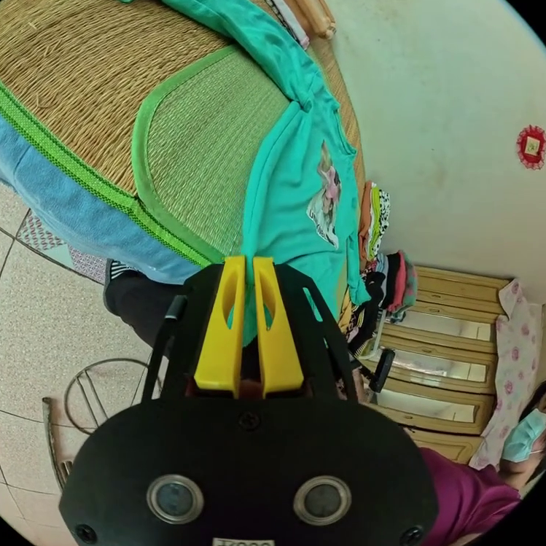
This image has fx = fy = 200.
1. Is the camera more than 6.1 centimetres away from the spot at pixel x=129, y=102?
yes
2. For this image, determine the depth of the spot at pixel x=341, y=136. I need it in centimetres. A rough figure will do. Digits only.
62
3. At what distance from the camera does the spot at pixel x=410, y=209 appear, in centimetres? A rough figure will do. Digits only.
128
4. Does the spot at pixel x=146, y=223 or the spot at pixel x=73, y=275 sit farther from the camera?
spot at pixel x=73, y=275
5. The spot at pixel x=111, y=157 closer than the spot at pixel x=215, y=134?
yes
